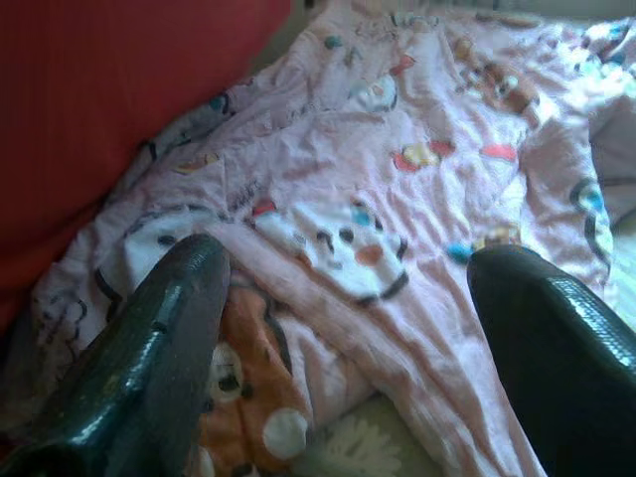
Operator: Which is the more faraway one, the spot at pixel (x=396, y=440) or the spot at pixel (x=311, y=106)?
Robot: the spot at pixel (x=311, y=106)
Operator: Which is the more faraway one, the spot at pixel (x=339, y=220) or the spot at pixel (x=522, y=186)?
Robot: the spot at pixel (x=522, y=186)
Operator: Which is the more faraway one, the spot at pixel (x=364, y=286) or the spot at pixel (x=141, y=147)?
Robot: the spot at pixel (x=141, y=147)
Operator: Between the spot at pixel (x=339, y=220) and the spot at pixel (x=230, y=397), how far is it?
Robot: 239 millimeters
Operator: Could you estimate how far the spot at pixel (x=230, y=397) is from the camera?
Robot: 370 millimeters
